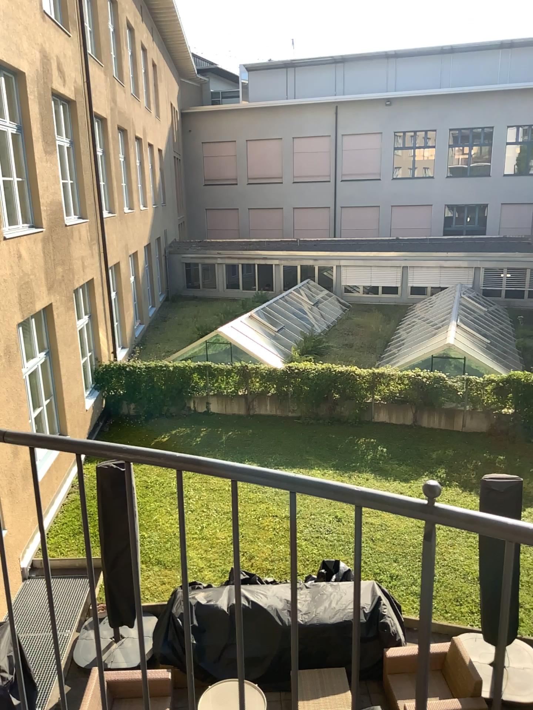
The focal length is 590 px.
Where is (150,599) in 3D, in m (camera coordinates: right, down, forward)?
(-0.27, 0.56, 1.35)

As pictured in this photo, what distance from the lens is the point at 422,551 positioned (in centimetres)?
102

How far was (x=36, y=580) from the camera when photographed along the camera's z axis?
1481 mm

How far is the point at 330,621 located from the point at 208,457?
401mm

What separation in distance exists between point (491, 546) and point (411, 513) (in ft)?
0.45

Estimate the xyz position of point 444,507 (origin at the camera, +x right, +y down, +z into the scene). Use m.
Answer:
(0.29, 0.26, 0.98)

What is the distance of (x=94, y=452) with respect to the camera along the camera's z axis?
1285mm

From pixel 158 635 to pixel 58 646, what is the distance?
0.98 feet

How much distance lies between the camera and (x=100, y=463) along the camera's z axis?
4.24 feet

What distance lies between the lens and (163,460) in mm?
1222

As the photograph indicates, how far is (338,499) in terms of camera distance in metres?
1.06

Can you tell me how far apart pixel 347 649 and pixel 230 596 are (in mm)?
263

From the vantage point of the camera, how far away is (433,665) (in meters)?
1.06

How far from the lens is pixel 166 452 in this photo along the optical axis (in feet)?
4.20

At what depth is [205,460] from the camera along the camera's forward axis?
1178 mm

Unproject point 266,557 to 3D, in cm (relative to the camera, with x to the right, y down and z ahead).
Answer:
(0, 42, 122)
